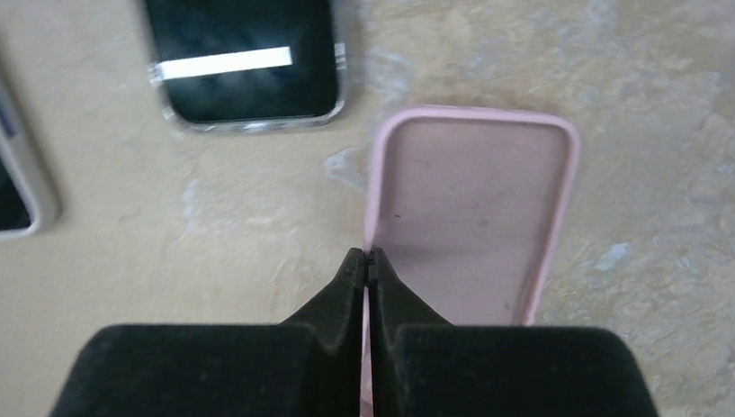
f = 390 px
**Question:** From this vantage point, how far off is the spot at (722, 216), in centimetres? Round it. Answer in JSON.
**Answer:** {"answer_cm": 15}

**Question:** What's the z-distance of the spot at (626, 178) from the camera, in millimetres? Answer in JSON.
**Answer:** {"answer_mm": 153}

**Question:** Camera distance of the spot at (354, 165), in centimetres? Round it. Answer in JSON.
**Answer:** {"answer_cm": 16}

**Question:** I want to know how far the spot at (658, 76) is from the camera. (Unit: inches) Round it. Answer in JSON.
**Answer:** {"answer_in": 5}

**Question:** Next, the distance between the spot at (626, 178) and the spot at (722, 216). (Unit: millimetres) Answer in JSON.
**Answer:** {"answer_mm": 43}

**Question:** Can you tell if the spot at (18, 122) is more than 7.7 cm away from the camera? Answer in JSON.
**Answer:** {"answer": true}

